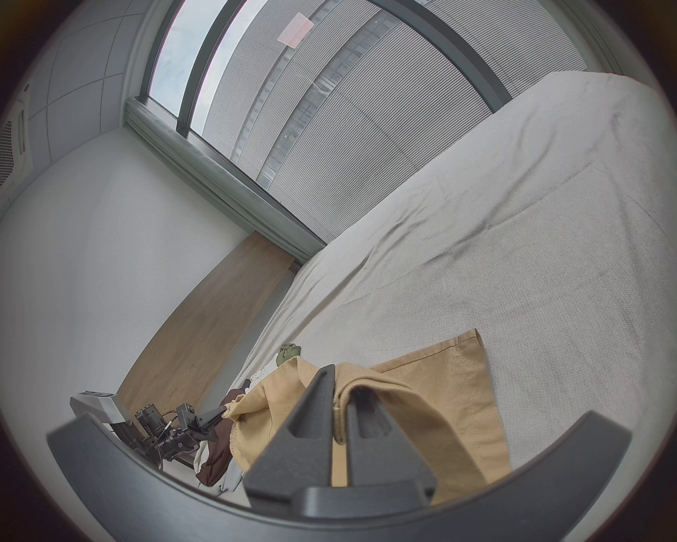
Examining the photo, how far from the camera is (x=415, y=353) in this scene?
7.85 inches

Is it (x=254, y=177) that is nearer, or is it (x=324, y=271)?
(x=324, y=271)

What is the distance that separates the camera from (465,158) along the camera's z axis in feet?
1.418

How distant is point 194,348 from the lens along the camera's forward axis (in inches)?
29.86

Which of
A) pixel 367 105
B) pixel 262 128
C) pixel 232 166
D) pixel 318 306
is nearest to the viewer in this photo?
pixel 318 306

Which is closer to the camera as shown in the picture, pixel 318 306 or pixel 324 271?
pixel 318 306

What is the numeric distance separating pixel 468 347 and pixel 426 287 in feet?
0.432

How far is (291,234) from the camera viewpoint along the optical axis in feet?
4.136

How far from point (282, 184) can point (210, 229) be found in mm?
633

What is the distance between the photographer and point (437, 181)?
496 millimetres

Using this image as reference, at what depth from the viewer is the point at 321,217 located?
124.0 cm

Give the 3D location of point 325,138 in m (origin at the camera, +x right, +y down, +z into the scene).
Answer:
(-0.072, -0.759, 0.904)

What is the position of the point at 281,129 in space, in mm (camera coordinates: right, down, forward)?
(-344, -874, 922)

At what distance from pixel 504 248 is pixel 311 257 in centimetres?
124.3

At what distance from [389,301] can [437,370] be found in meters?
0.170

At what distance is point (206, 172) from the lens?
1024mm

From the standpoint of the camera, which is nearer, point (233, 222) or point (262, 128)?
point (262, 128)

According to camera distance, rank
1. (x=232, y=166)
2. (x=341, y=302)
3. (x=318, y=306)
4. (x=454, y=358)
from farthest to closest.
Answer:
(x=232, y=166)
(x=318, y=306)
(x=341, y=302)
(x=454, y=358)

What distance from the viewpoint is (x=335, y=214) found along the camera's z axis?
118.6 cm

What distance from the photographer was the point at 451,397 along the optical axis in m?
0.126

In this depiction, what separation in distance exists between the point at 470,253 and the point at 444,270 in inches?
1.87

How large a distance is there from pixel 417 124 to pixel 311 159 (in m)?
0.632

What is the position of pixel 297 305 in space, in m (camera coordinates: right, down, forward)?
(-0.180, 0.148, 0.797)
